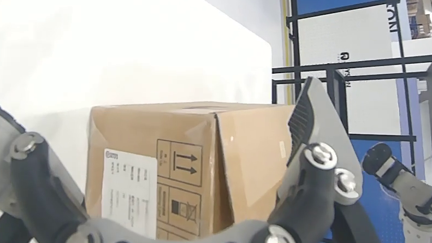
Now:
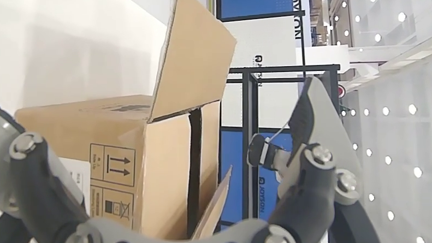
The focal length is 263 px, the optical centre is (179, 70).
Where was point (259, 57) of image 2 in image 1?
[345, 54]
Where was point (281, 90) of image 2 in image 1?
[376, 89]
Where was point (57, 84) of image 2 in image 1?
[129, 83]
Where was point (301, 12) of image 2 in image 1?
[395, 0]
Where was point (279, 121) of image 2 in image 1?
[376, 125]
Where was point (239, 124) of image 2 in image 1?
hidden
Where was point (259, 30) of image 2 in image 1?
[343, 24]
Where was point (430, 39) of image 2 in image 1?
out of view
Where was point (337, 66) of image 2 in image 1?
out of view
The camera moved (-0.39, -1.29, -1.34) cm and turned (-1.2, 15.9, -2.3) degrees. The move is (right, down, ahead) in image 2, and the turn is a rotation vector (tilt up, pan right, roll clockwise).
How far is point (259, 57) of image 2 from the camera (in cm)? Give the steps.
Match in image 1: (345, 54)
Lens distortion: small
With the camera's turn undone = (345, 54) rotated by (1.2, -15.9, 2.3) degrees = (257, 55)
Disparity in x = 257 - 259 = -2 px, too small to triangulate
Depth by eye ≈ 320.4 cm
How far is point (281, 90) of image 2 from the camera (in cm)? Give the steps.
Match in image 1: (376, 89)
Lens distortion: too large to triangulate
Depth by eye ≈ 303.5 cm
